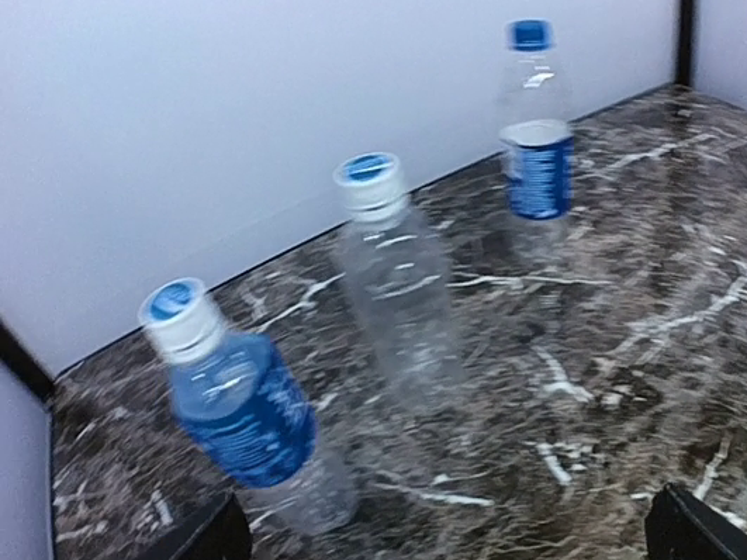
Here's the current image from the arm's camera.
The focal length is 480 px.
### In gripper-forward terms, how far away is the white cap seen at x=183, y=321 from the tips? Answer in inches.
approximately 3.6 inches

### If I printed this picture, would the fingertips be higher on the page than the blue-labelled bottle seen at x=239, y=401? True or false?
false

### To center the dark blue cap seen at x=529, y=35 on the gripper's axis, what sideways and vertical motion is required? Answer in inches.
2.5 inches to the right and 4.4 inches up

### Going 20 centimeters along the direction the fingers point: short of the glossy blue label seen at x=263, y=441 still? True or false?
false

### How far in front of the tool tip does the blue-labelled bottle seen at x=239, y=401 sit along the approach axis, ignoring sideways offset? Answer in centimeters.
approximately 9.4 centimeters

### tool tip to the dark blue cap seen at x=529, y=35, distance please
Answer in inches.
approximately 13.3 inches

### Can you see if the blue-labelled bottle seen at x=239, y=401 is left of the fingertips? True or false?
true

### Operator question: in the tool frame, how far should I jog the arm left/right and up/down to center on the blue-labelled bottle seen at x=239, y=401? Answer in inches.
3.6 inches to the left and 1.9 inches down

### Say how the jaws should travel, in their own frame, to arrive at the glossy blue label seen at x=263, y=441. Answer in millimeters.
88 millimeters to the left, 77 millimeters down and 97 millimeters forward

